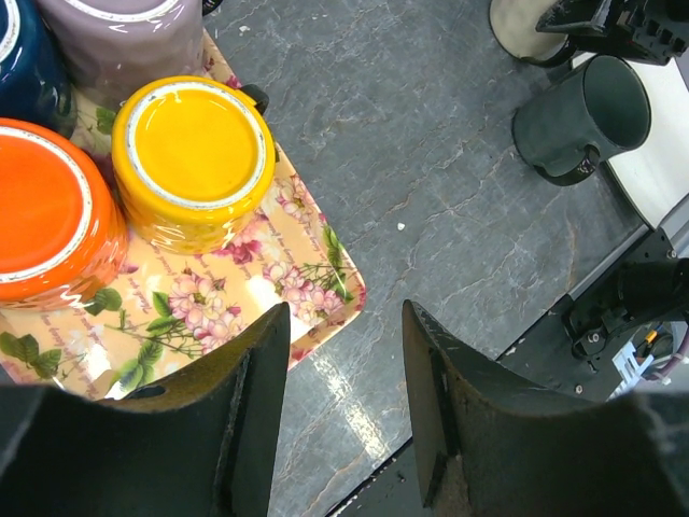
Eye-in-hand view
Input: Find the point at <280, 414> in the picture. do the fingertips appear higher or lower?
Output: higher
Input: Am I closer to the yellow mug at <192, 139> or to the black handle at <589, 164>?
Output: the yellow mug
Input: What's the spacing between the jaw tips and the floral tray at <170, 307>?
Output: around 17.5 cm
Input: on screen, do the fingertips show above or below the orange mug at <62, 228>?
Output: below
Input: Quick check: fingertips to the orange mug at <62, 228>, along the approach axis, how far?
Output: around 4.9 cm
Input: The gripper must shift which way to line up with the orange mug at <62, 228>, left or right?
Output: left
